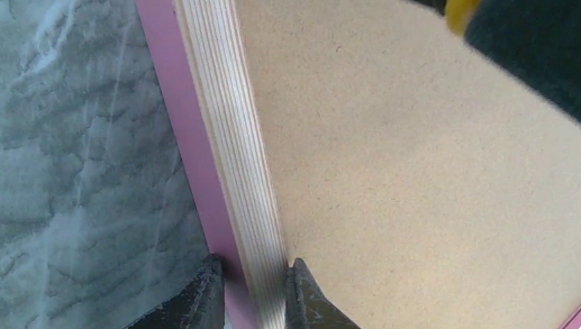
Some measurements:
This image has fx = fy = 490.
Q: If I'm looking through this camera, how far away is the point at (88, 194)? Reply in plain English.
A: The camera is separated from the point at (88, 194) by 4.8 in.
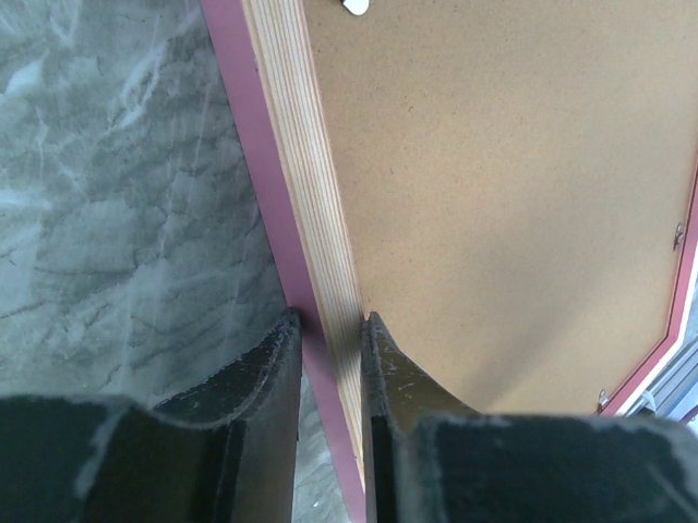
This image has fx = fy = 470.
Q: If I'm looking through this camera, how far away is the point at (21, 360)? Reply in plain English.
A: The camera is separated from the point at (21, 360) by 4.3 in.
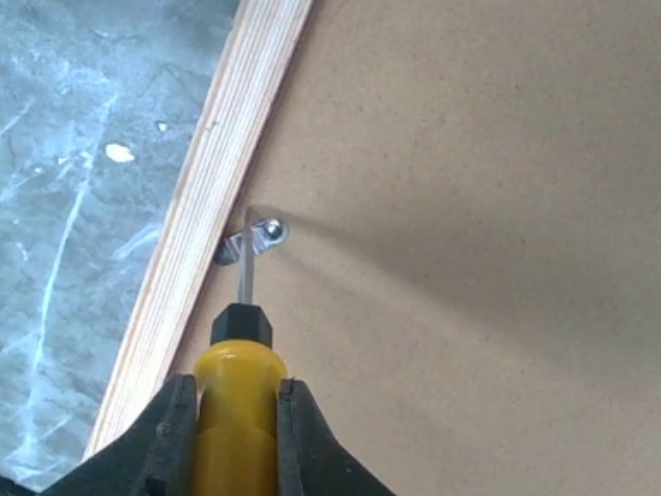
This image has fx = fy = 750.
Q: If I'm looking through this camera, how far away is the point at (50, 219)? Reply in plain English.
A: The camera is separated from the point at (50, 219) by 8.7 in.
